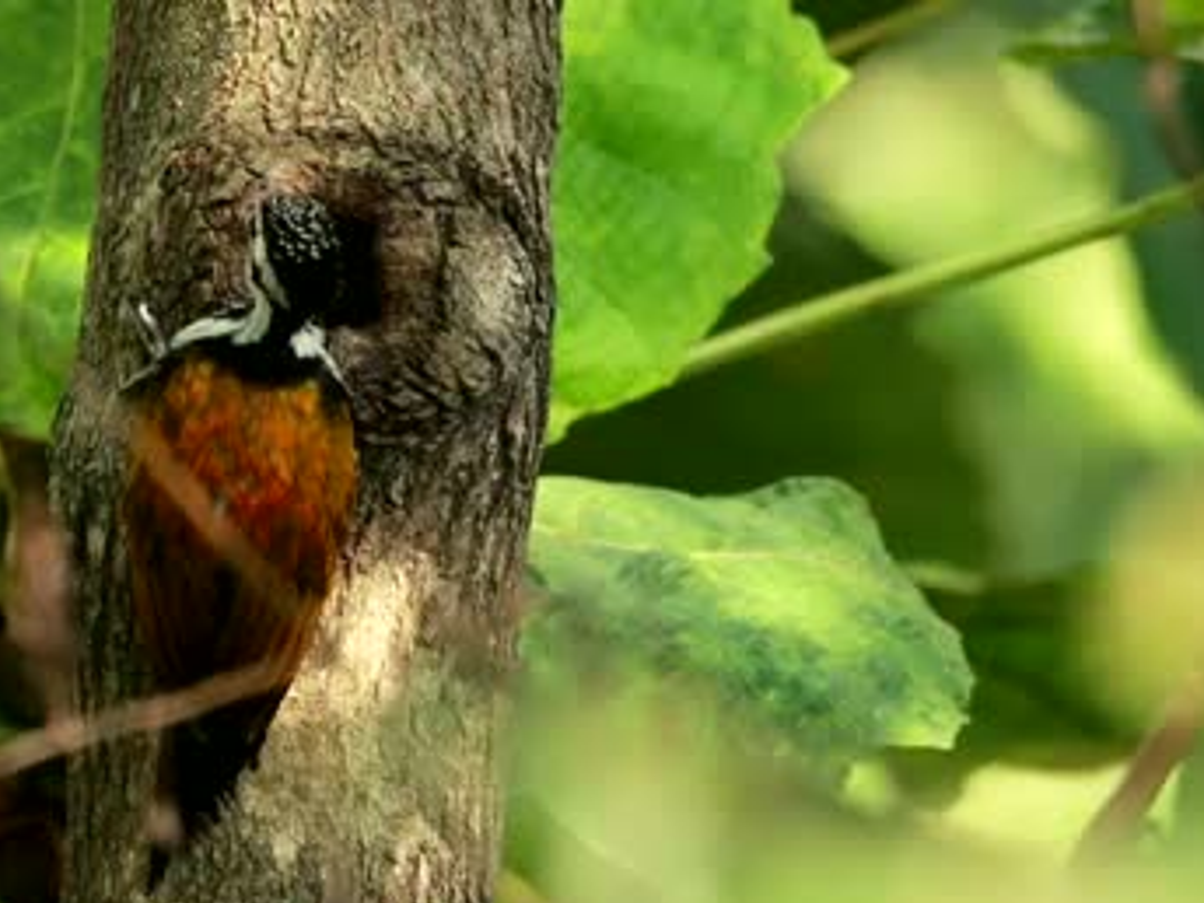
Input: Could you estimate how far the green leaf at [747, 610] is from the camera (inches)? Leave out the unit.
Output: 65.2
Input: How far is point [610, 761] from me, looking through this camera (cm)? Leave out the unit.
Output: 83.9
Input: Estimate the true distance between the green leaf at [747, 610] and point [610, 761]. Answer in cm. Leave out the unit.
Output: 82.1
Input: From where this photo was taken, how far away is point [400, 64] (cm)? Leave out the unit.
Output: 141.7
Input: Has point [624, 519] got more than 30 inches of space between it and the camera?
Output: Yes.
